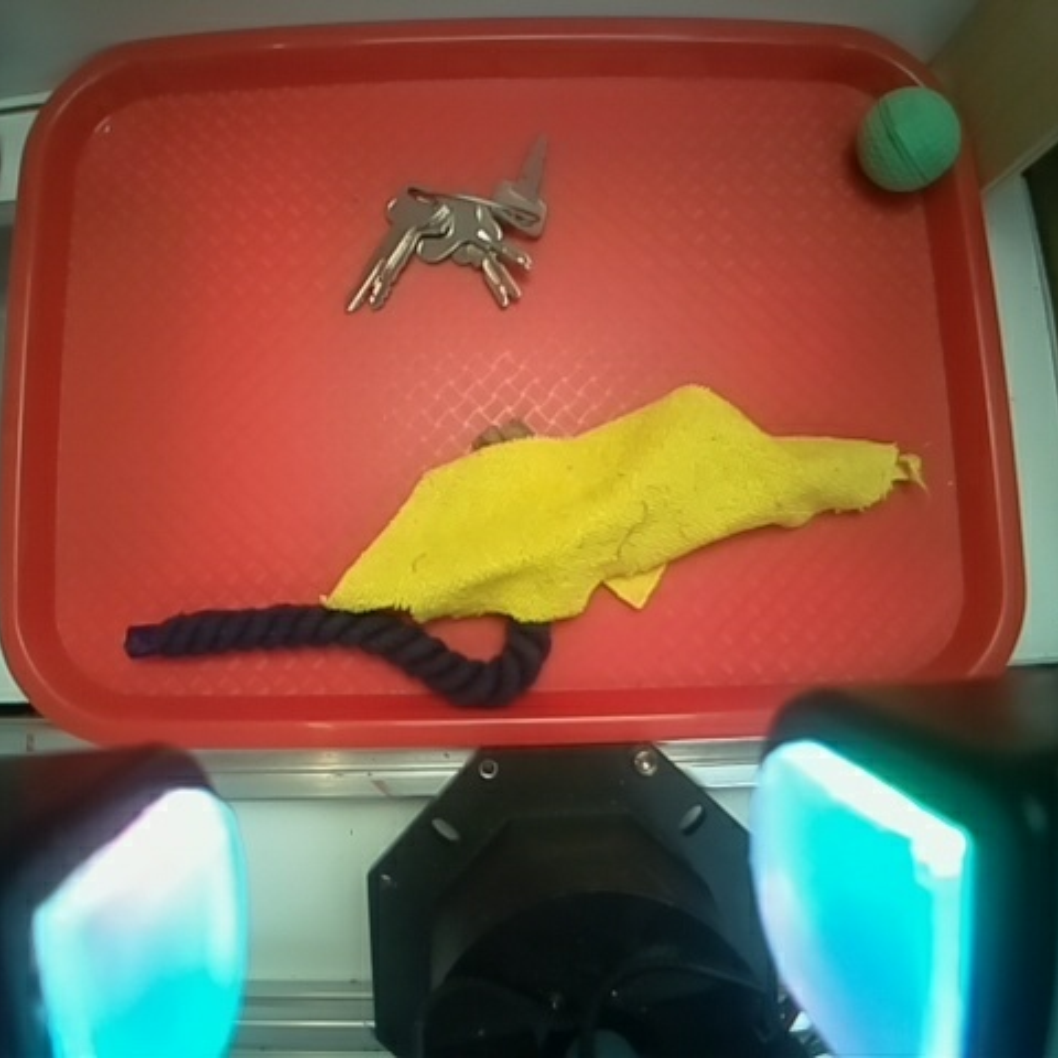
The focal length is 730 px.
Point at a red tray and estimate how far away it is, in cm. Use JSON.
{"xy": [45, 395], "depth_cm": 28.7}
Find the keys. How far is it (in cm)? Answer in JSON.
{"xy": [450, 241], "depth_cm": 30.3}
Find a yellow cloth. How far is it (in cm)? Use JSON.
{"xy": [627, 519], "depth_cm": 27.7}
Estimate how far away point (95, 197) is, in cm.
29.9
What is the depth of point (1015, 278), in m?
0.314
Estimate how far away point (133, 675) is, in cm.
28.4
